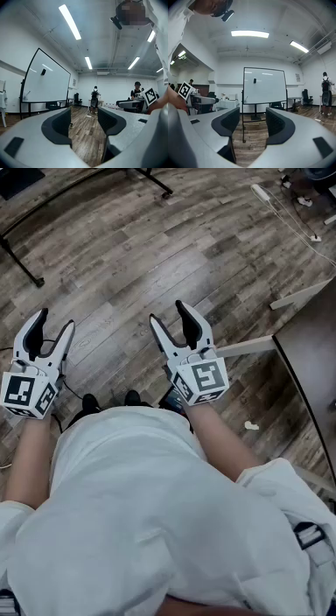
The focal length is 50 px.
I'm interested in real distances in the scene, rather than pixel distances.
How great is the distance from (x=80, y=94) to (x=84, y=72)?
2.189 m

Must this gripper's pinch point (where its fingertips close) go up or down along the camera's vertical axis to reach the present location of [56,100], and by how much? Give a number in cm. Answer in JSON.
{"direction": "down", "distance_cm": 35.7}

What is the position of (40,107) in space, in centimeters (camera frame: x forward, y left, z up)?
(163.2, 188.1, -101.7)

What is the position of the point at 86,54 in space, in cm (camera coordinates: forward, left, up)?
(284.2, -13.0, 184.4)

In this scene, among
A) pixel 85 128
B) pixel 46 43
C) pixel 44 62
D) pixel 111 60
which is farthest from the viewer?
pixel 111 60

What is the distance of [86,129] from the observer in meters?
1.240

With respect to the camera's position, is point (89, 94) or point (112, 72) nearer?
point (112, 72)

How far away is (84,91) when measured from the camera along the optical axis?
446.1 centimetres

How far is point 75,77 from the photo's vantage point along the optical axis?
436.9 centimetres

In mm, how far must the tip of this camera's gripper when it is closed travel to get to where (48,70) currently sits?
1099

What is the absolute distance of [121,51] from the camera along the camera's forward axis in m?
2.117

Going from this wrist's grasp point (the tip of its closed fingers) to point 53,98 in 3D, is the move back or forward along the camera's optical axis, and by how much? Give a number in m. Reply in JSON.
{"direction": "forward", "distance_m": 0.924}

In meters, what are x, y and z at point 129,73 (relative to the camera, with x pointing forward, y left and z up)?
(3.383, -3.920, 0.899)

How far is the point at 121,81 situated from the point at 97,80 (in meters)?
2.284

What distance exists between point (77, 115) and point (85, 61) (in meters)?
3.510

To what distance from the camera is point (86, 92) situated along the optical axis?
4.403 metres

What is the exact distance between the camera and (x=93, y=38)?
1.772 m

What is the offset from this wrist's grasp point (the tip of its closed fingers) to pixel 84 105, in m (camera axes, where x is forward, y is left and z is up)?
(4.063, -0.003, -1.844)

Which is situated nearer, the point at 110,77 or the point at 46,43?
the point at 46,43

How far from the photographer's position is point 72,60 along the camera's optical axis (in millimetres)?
3059

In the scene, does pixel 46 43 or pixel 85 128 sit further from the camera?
pixel 46 43

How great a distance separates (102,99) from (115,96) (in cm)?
111.7

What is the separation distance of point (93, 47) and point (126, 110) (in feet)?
9.729

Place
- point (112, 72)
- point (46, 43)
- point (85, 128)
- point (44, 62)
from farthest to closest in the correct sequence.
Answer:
point (112, 72) > point (46, 43) > point (85, 128) > point (44, 62)

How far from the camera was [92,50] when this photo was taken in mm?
2467

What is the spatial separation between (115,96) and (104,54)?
3411 mm

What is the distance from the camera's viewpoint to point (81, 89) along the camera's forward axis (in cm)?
458.8
